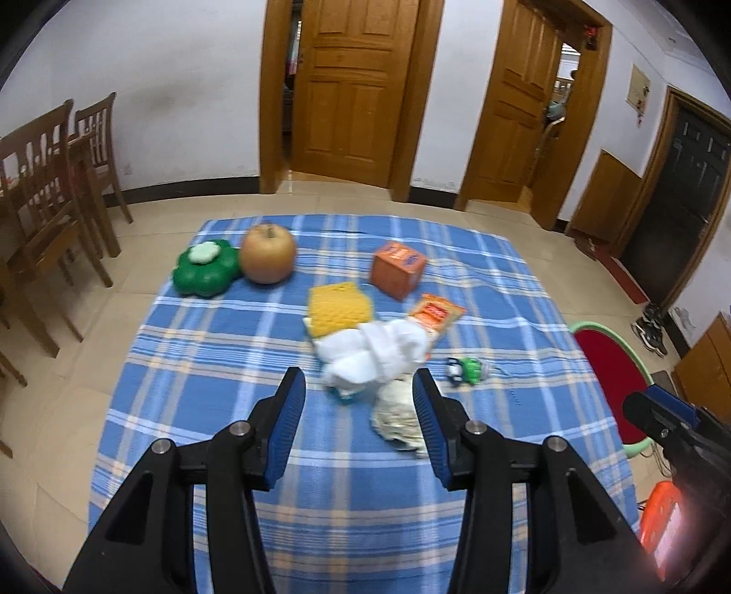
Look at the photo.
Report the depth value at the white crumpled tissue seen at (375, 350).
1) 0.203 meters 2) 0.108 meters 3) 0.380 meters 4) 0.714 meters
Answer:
1) 0.203 meters
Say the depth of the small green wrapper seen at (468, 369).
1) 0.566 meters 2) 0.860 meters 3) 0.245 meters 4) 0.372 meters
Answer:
3) 0.245 meters
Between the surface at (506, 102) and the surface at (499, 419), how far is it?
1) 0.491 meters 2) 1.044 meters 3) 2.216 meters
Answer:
3) 2.216 meters
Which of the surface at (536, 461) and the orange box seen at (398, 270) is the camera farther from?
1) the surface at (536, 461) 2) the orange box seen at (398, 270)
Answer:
2) the orange box seen at (398, 270)
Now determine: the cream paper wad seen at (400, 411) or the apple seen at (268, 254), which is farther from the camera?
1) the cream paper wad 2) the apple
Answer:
2) the apple
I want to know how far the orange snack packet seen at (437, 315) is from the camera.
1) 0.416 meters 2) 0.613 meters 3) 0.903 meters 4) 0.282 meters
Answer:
4) 0.282 meters
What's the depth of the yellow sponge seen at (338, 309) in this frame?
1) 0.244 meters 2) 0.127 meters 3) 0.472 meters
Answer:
1) 0.244 meters
